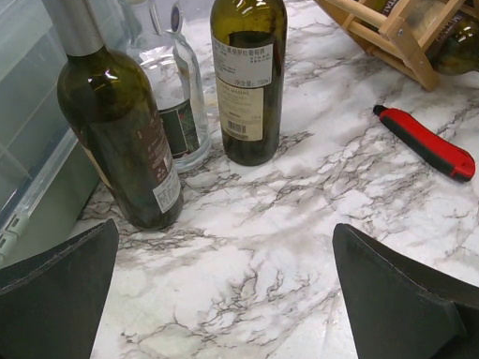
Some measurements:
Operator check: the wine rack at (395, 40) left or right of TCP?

right

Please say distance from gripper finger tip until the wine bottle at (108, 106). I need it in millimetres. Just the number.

178

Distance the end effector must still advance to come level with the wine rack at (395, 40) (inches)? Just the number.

10.8

